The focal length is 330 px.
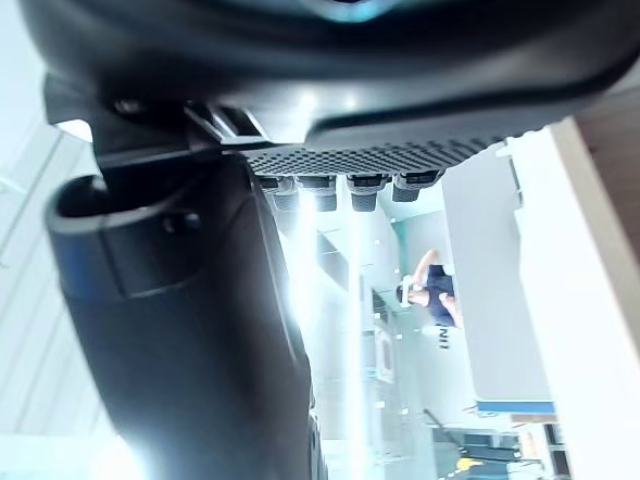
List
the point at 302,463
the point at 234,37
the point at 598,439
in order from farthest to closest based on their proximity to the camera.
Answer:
1. the point at 598,439
2. the point at 302,463
3. the point at 234,37

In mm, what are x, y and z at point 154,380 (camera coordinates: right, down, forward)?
(-28, 24, 57)

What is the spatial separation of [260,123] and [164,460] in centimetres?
6.6

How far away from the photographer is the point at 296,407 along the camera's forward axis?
0.070 meters

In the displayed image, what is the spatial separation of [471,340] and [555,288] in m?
0.833

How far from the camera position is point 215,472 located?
6.0 cm

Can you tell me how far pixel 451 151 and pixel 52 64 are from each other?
7.5 centimetres

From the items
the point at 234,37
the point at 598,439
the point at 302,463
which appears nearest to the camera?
the point at 234,37

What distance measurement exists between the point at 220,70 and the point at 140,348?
0.150 feet

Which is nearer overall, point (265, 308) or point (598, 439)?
point (265, 308)

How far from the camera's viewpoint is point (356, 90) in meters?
0.053

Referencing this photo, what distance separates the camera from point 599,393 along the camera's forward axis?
0.295 metres

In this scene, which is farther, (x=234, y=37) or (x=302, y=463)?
(x=302, y=463)

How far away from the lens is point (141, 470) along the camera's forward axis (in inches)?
2.47

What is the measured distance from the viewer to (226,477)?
0.198ft

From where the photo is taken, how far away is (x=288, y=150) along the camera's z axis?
0.253 feet

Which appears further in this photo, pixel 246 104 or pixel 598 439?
pixel 598 439

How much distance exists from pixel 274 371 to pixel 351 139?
4.9 centimetres

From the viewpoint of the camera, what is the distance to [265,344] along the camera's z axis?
62mm

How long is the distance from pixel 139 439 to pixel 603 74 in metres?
0.099

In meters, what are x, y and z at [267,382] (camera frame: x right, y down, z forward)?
(-0.010, 0.027, 0.062)

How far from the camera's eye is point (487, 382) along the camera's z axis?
1040 millimetres

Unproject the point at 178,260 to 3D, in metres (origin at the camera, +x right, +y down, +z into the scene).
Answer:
(-0.021, 0.003, 0.050)
